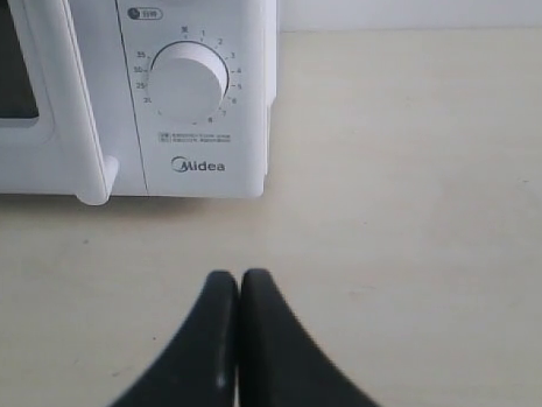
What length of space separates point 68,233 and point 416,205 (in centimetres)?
23.8

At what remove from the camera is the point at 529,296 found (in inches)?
13.41

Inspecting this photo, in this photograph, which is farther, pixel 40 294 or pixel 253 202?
pixel 253 202

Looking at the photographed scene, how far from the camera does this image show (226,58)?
0.320 metres

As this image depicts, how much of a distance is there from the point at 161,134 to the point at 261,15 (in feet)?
0.320

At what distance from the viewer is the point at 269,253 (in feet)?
1.210

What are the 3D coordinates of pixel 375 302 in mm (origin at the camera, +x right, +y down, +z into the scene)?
(59, 56, 337)

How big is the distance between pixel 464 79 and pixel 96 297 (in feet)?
1.283

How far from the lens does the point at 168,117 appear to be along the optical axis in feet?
1.097

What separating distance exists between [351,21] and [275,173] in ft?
0.916

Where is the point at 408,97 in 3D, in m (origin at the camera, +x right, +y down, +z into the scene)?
(0.124, -0.096, 0.523)

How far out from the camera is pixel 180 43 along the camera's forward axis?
0.313 metres

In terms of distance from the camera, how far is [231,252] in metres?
0.370

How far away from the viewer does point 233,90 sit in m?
0.333

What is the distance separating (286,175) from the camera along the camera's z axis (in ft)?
1.422

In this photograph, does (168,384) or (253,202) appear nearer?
(168,384)

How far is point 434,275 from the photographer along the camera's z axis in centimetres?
35.4

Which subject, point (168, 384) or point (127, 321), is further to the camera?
point (127, 321)

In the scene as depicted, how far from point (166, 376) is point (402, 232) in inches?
12.61

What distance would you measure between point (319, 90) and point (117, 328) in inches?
12.08

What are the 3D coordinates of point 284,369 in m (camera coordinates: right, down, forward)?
(0.002, 0.023, 0.081)

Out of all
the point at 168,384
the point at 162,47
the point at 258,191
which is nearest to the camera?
the point at 168,384

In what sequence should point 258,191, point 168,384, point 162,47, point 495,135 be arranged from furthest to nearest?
1. point 495,135
2. point 258,191
3. point 162,47
4. point 168,384
